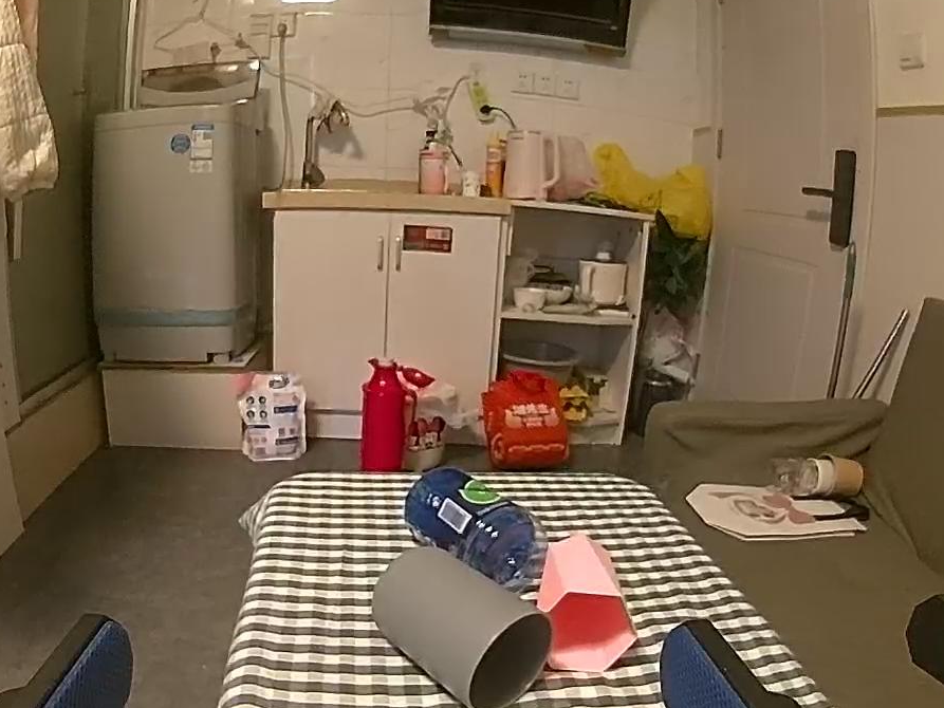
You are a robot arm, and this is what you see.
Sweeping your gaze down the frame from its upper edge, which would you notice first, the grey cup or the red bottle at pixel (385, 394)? the red bottle
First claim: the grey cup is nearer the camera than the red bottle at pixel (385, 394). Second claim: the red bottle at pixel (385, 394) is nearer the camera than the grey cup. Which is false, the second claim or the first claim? the second claim
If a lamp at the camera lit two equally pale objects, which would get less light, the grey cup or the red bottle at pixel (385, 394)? the red bottle
